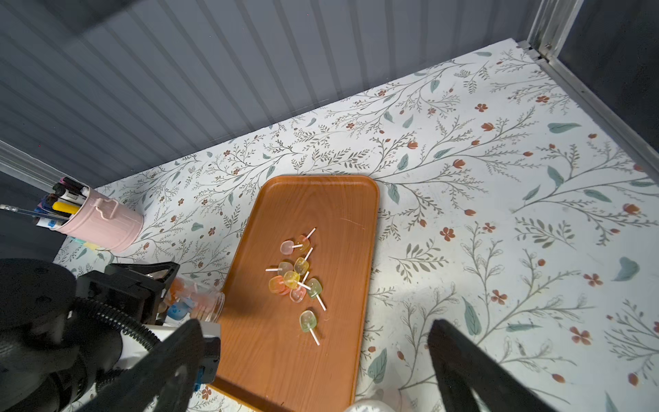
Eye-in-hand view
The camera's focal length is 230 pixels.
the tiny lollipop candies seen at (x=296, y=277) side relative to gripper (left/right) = left
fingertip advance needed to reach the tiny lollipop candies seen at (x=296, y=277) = 19cm
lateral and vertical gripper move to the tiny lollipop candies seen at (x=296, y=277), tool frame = 3cm left, 15cm down
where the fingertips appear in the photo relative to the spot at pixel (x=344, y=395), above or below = above
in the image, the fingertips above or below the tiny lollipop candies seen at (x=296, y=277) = below
